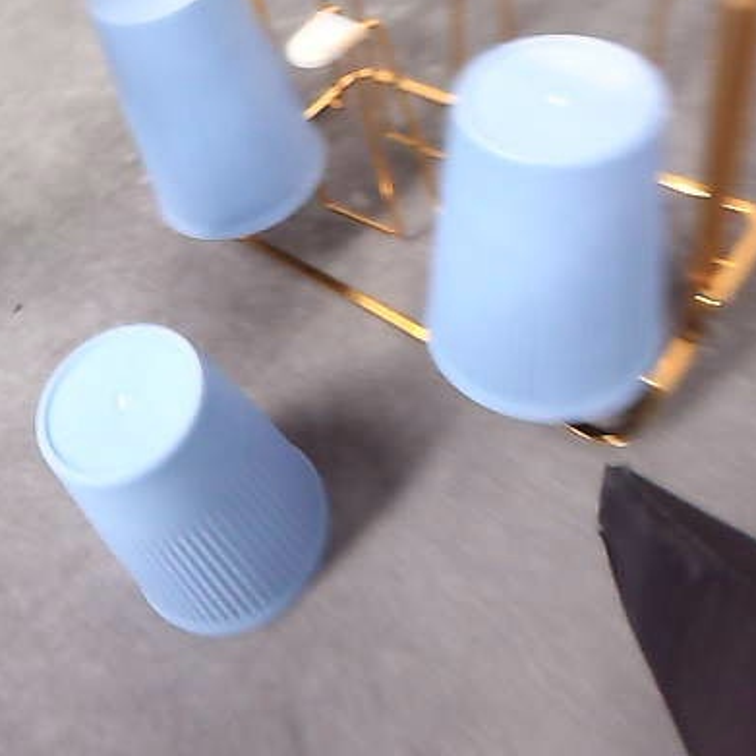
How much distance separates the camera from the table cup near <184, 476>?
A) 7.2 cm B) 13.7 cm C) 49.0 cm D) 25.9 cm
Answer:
D) 25.9 cm
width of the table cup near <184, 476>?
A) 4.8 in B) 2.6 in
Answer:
B) 2.6 in
